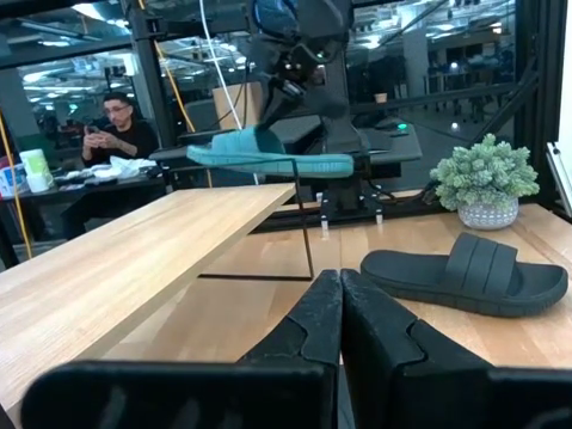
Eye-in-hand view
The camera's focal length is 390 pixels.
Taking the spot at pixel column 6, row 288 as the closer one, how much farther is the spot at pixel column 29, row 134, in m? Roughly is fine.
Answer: 3.2
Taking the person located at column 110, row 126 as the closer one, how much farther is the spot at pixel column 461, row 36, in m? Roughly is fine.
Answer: 0.5
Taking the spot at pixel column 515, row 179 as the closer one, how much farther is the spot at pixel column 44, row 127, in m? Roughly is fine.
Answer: 2.9
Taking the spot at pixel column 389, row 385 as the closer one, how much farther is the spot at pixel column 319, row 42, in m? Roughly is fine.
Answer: 0.4
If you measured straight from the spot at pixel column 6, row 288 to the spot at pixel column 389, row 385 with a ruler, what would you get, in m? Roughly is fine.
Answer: 0.4
